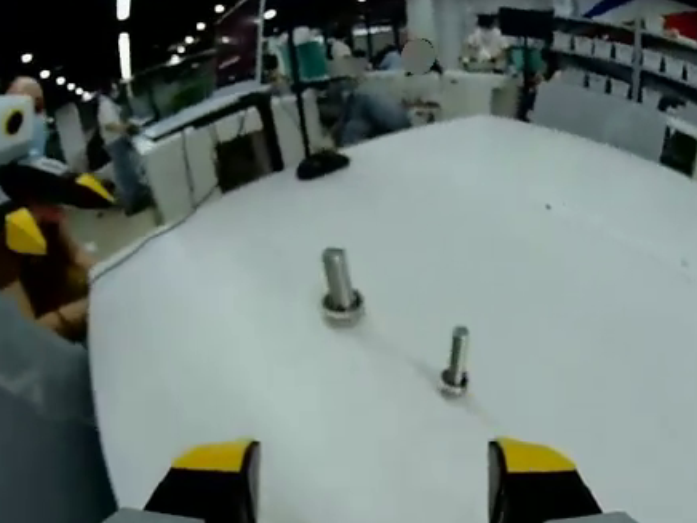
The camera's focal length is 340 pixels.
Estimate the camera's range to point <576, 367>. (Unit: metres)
It's roughly 0.208 metres from the lens.
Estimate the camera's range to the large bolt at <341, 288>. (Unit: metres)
It's roughly 0.270 metres from the lens.
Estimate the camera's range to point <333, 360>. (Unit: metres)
It's roughly 0.254 metres from the lens.
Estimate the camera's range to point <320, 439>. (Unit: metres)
It's roughly 0.198 metres from the lens.
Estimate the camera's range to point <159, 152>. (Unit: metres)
It's roughly 1.877 metres from the lens.
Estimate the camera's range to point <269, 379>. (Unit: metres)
It's roughly 0.245 metres from the lens.
